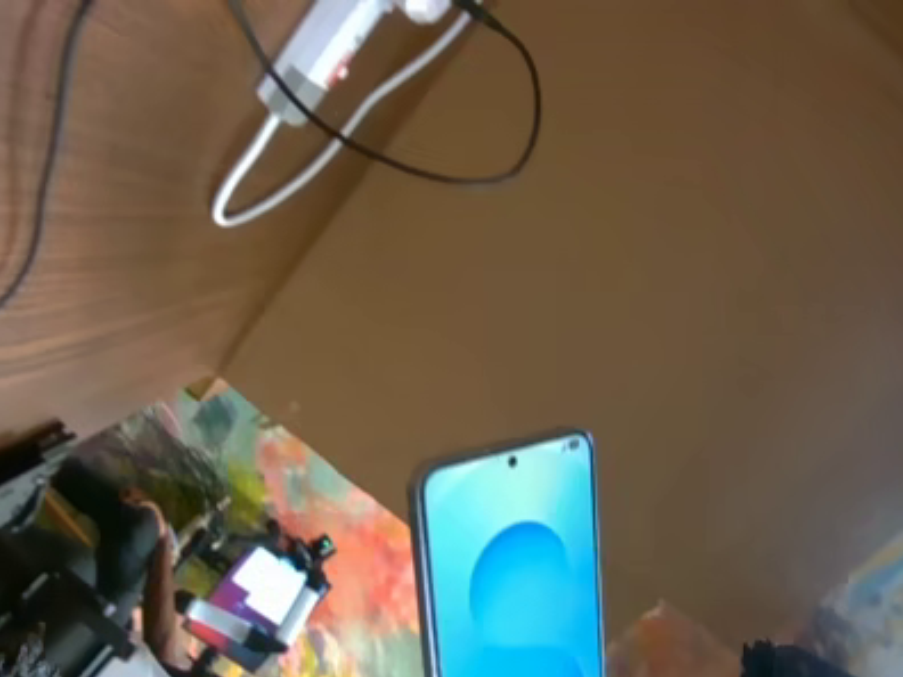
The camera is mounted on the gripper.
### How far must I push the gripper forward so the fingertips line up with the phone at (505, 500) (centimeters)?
roughly 12.7 centimetres

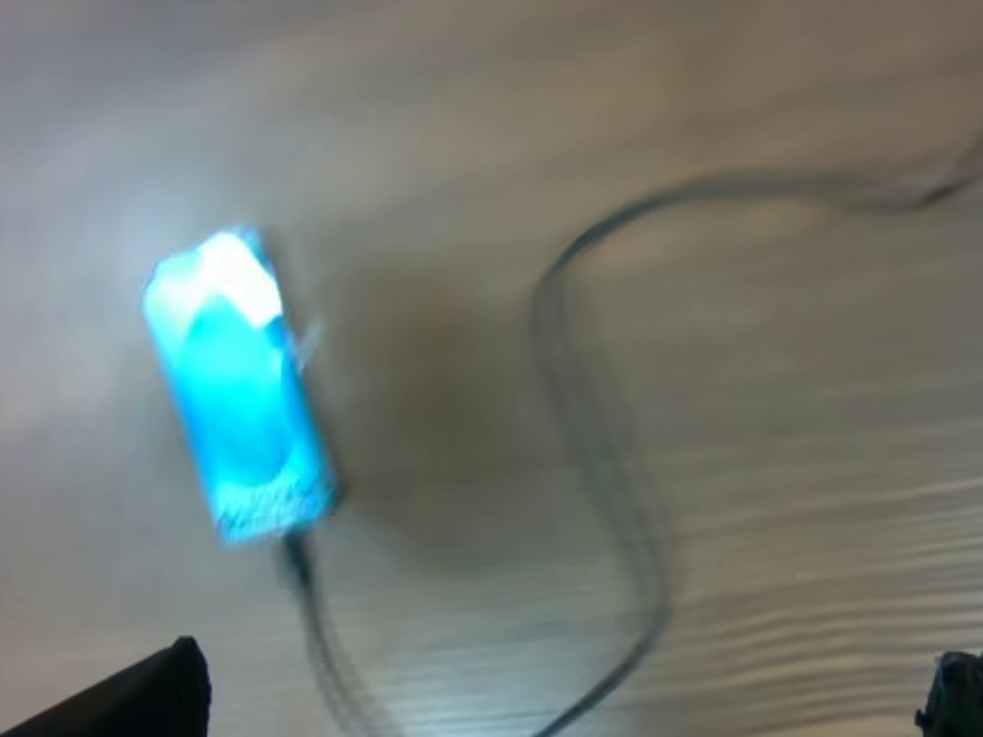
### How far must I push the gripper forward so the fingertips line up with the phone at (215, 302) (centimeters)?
roughly 29.4 centimetres

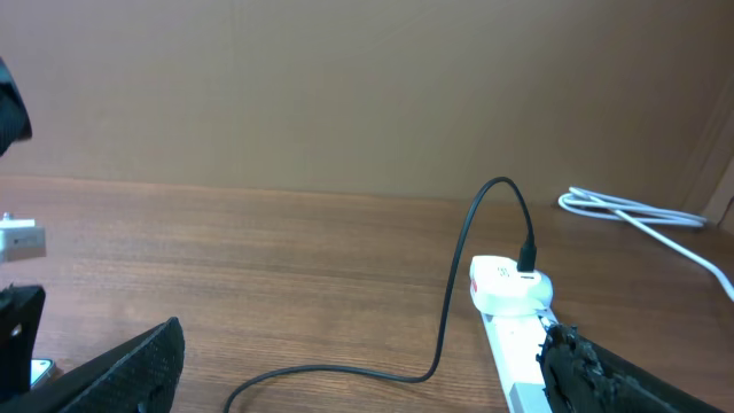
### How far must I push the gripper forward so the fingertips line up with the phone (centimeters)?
roughly 14.0 centimetres

